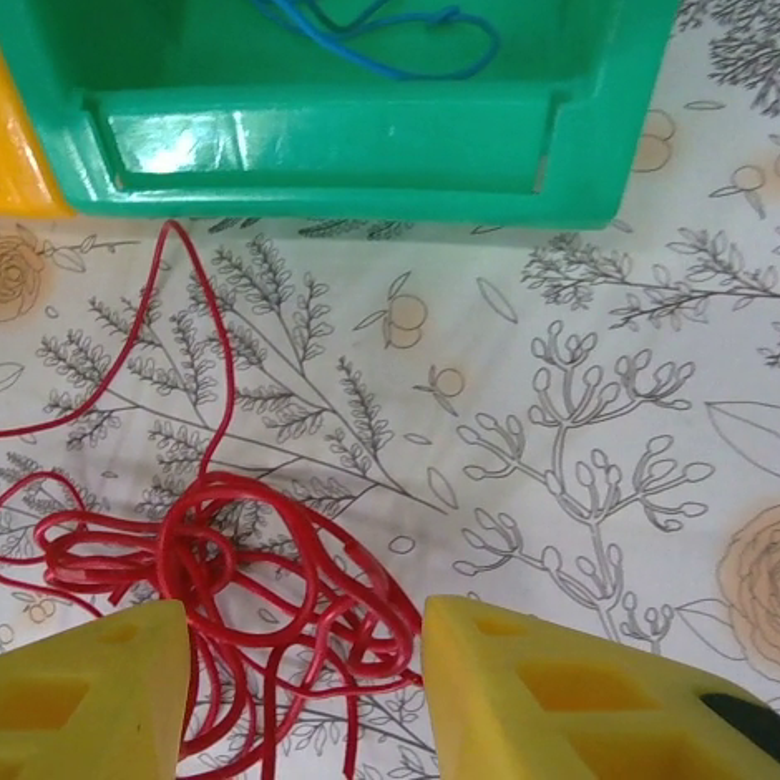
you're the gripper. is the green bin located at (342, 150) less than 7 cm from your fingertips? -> nope
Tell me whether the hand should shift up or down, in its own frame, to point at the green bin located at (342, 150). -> up
